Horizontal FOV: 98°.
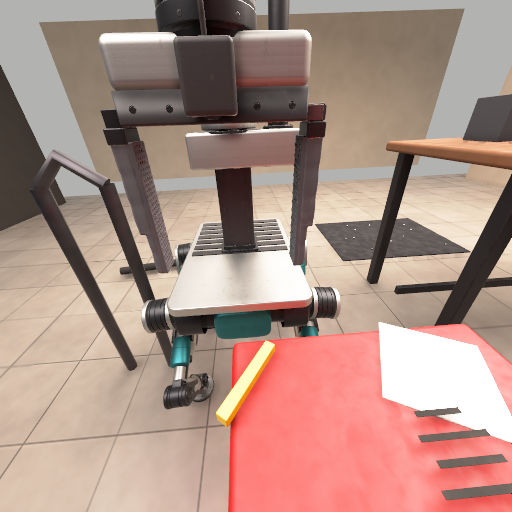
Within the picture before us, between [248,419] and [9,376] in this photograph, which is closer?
[248,419]

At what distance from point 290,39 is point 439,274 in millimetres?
1741

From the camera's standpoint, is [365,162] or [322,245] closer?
[322,245]

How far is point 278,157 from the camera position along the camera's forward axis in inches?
21.05

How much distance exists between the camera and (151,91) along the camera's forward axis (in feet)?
0.468

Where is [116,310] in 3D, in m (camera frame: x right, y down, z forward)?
(-0.789, 0.308, 1.255)

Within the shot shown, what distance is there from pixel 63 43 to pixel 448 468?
19.520 ft

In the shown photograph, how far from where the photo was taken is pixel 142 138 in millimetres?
4279

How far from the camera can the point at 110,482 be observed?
2.088 feet

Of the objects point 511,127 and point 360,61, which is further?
point 360,61

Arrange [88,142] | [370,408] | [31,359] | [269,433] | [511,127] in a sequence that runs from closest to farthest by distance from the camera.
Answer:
[269,433], [370,408], [511,127], [31,359], [88,142]

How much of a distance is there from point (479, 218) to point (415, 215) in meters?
0.545

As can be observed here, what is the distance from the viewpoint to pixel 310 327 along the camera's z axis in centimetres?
74.3

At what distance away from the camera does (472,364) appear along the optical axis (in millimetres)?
417

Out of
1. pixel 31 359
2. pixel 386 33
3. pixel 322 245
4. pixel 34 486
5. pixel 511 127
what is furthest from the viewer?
pixel 386 33

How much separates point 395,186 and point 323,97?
407.4 centimetres

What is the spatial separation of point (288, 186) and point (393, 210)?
266.9 centimetres

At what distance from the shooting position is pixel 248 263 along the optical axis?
0.671 metres

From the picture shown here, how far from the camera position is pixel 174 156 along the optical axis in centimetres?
447.0

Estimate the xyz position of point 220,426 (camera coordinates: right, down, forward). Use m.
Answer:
(-0.119, 0.572, 0.745)

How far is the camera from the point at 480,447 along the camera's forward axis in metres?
0.315

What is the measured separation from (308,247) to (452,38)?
5.143 meters

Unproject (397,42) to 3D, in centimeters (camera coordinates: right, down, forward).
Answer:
(242.8, -366.4, 380.9)
